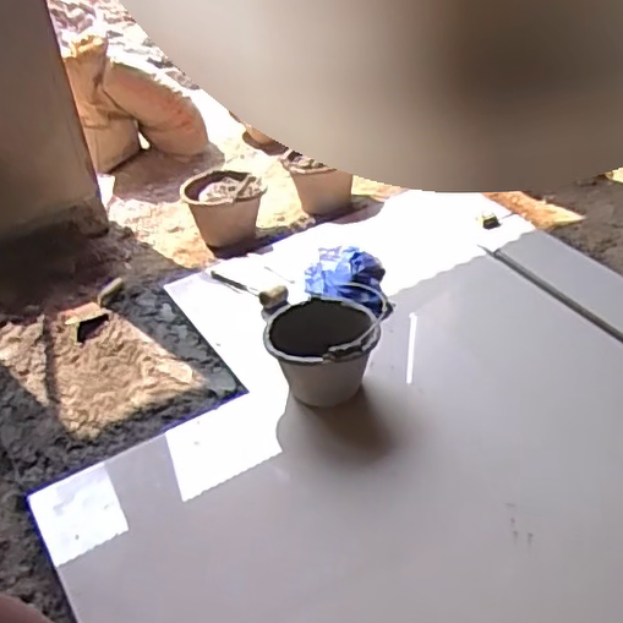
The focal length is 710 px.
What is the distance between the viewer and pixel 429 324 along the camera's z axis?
2.064 meters

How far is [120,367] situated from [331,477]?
729mm

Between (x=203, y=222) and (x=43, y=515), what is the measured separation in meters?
1.147

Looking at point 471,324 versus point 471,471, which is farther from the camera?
point 471,324

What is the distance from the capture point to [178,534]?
1.580 m

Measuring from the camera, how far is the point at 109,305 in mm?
2272

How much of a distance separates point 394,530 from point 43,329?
4.078 ft

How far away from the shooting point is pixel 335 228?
8.161 feet

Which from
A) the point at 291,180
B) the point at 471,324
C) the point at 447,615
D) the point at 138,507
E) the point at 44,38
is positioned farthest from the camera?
the point at 291,180

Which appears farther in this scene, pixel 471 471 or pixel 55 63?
pixel 55 63

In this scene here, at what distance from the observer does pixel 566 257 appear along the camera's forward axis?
232.9 cm

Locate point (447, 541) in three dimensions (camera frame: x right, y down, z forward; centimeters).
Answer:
(29.5, 49.9, 150.6)

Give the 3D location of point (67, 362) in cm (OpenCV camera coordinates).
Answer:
(-69.3, 14.7, 202.0)

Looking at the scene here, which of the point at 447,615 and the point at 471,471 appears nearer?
the point at 447,615

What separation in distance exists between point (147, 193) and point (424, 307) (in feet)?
4.235

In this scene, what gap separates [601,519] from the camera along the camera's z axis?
4.975 feet

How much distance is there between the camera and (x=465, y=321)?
204.4cm

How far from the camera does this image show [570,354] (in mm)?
1916

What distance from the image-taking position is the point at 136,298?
230.2cm

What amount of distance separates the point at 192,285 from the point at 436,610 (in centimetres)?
137.0

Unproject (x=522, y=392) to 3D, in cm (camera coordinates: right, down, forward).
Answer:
(55.0, 21.1, 182.7)

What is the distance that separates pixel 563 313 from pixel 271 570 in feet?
3.721

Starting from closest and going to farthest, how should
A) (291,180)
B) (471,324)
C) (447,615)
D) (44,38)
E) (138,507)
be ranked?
(447,615) < (138,507) < (471,324) < (44,38) < (291,180)
